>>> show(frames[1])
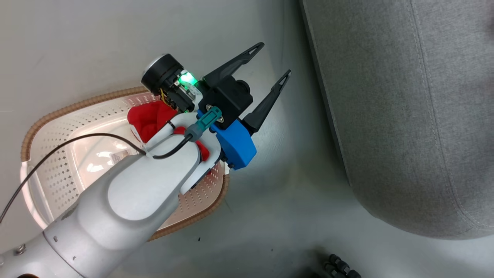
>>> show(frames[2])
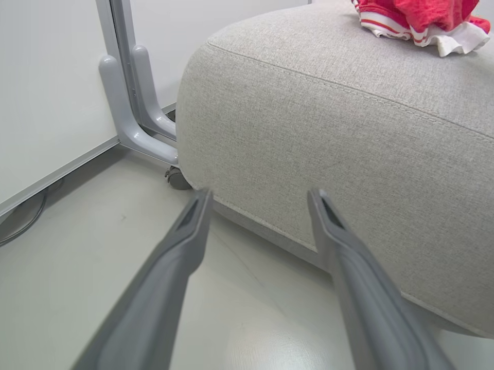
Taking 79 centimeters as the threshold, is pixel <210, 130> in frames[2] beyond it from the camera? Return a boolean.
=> false
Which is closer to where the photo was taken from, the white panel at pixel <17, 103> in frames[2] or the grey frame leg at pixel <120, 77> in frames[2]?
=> Of the white panel at pixel <17, 103> in frames[2] and the grey frame leg at pixel <120, 77> in frames[2], the one in front from the camera's view is the white panel.
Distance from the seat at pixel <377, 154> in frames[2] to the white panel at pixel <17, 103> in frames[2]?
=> Between the white panel at pixel <17, 103> in frames[2] and the seat at pixel <377, 154> in frames[2], the distance is 48.7 centimeters.
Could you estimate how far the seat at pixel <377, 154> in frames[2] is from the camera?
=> From where the picture was taken, the seat at pixel <377, 154> in frames[2] is about 22.9 centimeters away.
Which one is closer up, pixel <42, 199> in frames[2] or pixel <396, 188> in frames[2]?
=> In the comparison between pixel <42, 199> in frames[2] and pixel <396, 188> in frames[2], the closer to the camera is pixel <396, 188> in frames[2].
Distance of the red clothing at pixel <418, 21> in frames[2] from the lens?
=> From the lens, the red clothing at pixel <418, 21> in frames[2] is about 23.2 centimeters away.
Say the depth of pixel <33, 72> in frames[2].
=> By my estimate, pixel <33, 72> in frames[2] is 37.5 centimeters from the camera.
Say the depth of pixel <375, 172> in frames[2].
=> Pixel <375, 172> in frames[2] is at a depth of 23.6 centimeters.
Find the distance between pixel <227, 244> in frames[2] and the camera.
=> Pixel <227, 244> in frames[2] sits 48.1 centimeters from the camera.
